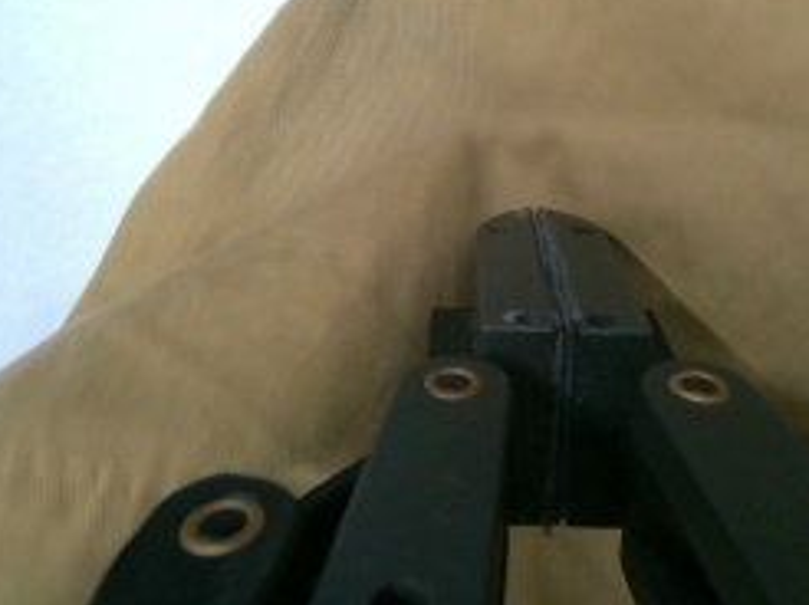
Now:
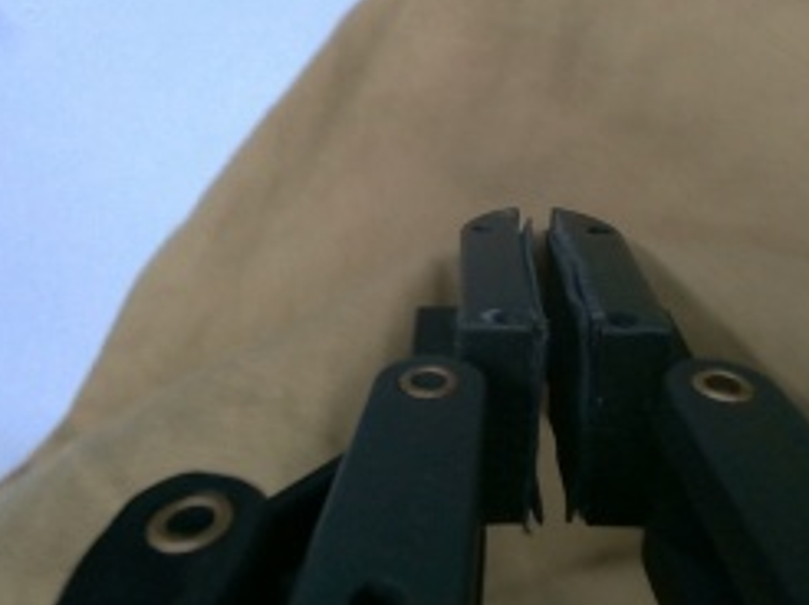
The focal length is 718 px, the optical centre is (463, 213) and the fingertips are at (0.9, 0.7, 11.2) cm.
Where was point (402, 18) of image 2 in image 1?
out of view
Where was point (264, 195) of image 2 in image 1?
[275, 102]
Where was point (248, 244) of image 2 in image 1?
[256, 146]
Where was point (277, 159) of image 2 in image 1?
[290, 63]
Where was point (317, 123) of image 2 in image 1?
[332, 23]
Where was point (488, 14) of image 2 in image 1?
out of view
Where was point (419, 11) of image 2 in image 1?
out of view
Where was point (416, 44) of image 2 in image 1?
out of view
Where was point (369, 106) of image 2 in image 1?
[390, 3]
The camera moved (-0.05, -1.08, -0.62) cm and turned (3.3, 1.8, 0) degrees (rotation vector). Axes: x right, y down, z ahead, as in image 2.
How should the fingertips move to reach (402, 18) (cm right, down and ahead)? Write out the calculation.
Same point in image 1: out of view, so can't triangulate
Depth ≈ 15.2 cm
Right of the camera = (x − centre x) × depth / focal length = (402 − 463) × 15.2 / 718 = -1.3 cm
Down from the camera = (y − centre y) × depth / focal length = (18 − 213) × 15.2 / 718 = -4.1 cm
From the fingertips = (right, down, depth) − fingertips = (-1.3, -4.1, 15.2) − (0.9, 0.7, 11.2) = (-2.2, -4.8, 4.0) cm
If I closed now, would that point be between the fingertips? no
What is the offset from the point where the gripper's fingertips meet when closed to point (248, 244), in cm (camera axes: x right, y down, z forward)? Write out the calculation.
Same point in image 1: (256, 146)
Lens distortion: small
Corrected for the turn = (256, 146) rotated by (-3.3, -1.8, 0) degrees = (232, 187)
Disparity in y = 187 − 244 = -57 px
Pixels from centre = 187 − 213 = -26 px
Depth = (focal length × move down − pixels from centre × move ahead) / disparity = (718 × (-1.08) − (-26) × (-0.62)) / (-57) = (-775.44 − 16.12) / (-57) = -791.56 / (-57) = 13.9 cm
Right of the camera = (x − centre x) × depth / focal length = (248 − 463) × 13.9 / 718 = -4.2 cm
Down from the camera = (y − centre y) × depth / focal length = (244 − 213) × 13.9 / 718 = 0.6 cm
From the fingertips = (right, down, depth) − fingertips = (-4.2, 0.6, 13.9) − (0.9, 0.7, 11.2) = (-5.1, -0.1, 2.7) cm
If I closed now, would that point be between the fingertips? no
